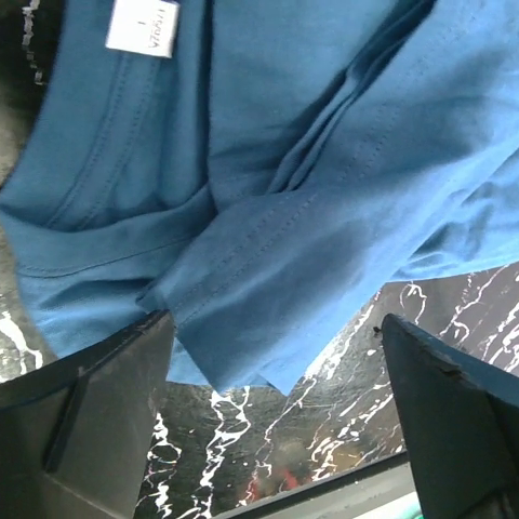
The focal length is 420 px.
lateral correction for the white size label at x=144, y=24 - Left: 0.035 metres
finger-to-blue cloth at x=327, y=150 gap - 0.063 metres
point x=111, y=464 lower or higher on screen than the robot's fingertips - Lower
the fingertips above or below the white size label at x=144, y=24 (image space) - Below
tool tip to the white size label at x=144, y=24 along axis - 0.036 metres
